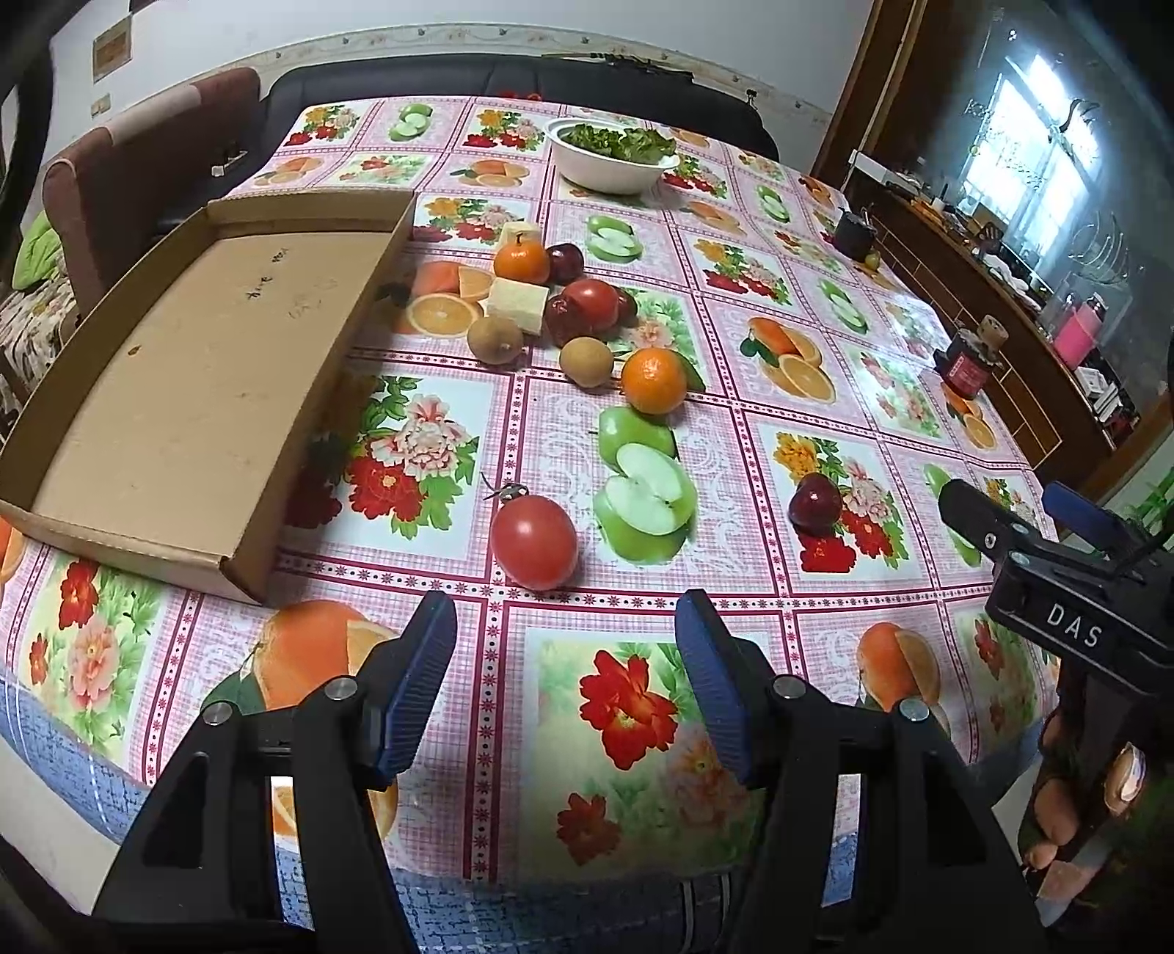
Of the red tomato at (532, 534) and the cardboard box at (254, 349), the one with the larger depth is the cardboard box.
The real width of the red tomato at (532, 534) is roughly 28 millimeters.
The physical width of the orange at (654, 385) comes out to 33 millimeters.
